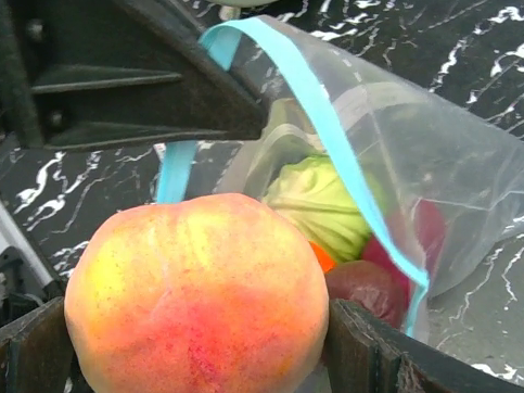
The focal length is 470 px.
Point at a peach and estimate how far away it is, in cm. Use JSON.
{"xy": [196, 301], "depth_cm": 11.4}
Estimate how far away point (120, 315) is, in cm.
11.5
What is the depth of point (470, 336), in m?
0.348
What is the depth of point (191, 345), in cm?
11.4
